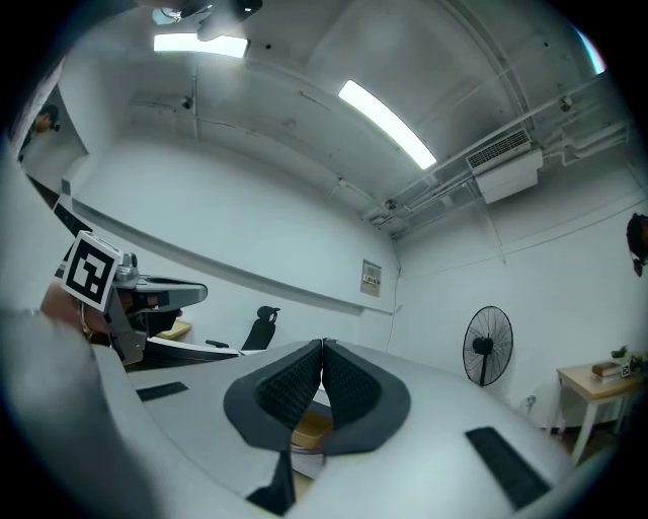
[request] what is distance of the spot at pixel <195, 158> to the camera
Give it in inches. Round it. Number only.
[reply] 60
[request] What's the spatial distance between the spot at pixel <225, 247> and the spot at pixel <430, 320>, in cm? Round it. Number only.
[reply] 294
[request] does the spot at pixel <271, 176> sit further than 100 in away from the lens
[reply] No.
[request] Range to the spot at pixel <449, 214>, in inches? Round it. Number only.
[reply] 81
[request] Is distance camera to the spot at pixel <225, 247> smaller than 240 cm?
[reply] Yes.
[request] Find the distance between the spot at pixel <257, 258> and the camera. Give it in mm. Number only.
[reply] 1704
